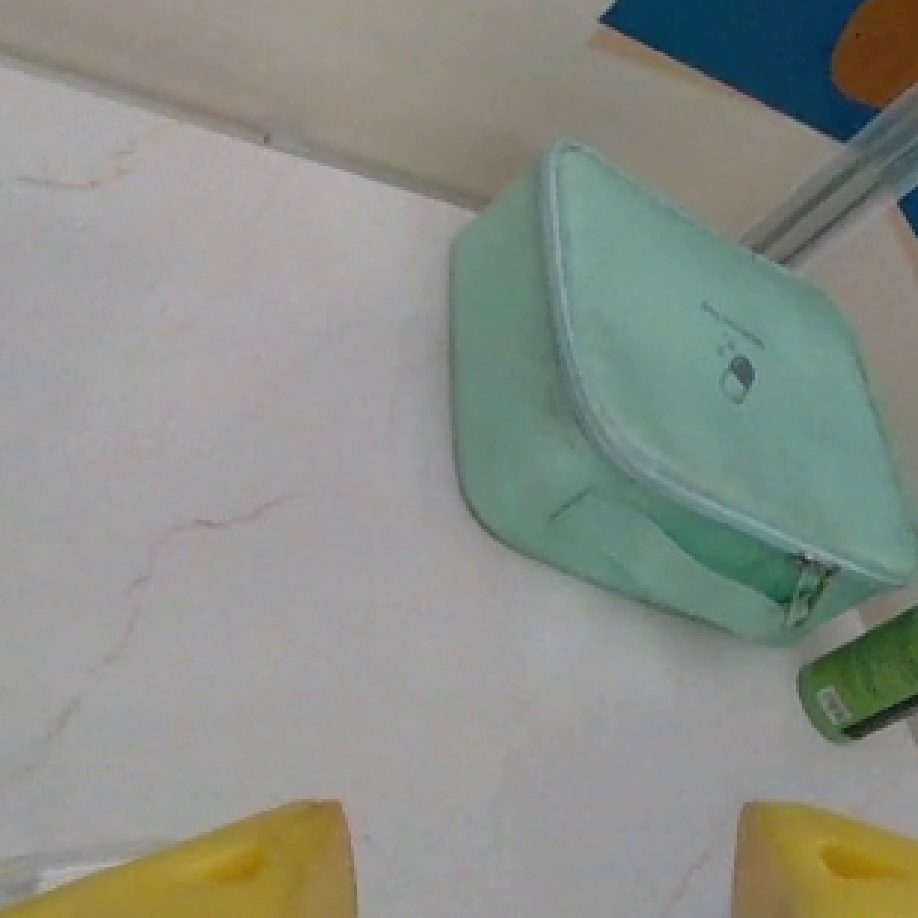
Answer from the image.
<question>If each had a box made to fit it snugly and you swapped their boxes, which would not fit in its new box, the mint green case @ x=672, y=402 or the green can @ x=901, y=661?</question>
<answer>the mint green case</answer>
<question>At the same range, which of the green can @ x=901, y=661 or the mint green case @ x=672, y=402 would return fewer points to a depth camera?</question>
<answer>the green can</answer>
